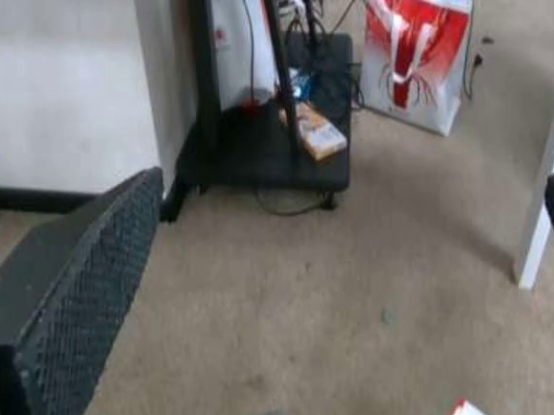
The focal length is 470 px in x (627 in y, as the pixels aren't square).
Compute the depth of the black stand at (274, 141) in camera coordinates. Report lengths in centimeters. 118.6 cm
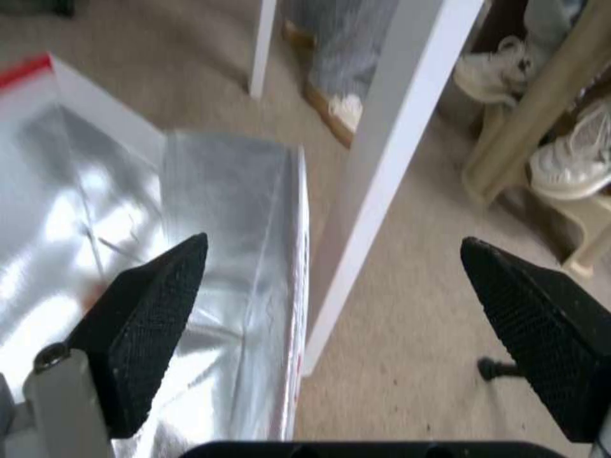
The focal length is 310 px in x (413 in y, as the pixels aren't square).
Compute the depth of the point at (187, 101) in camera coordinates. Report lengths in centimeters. 69.6 cm
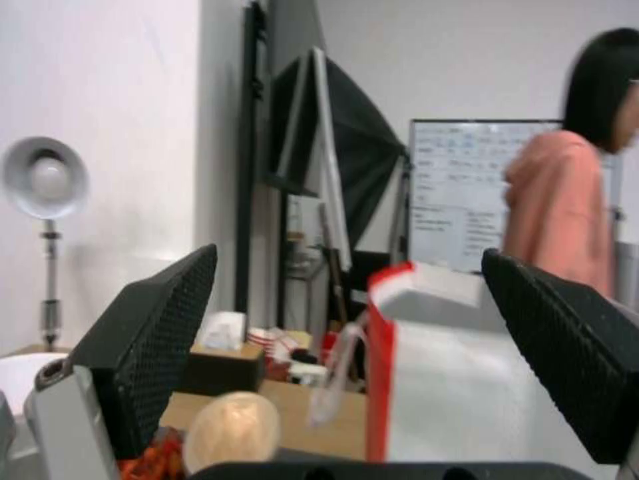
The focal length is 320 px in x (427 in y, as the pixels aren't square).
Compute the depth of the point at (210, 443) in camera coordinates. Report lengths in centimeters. 53.4 cm
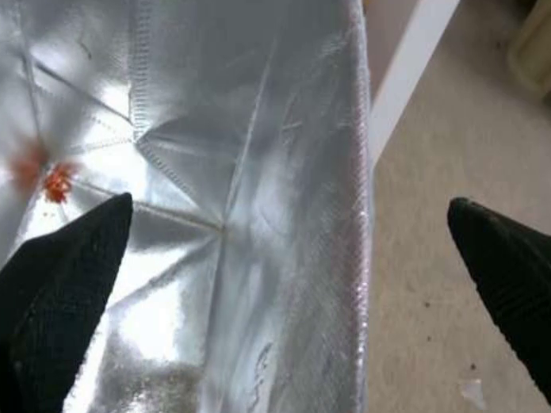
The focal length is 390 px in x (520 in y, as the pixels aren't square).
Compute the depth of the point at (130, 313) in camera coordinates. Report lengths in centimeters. 33.5 cm
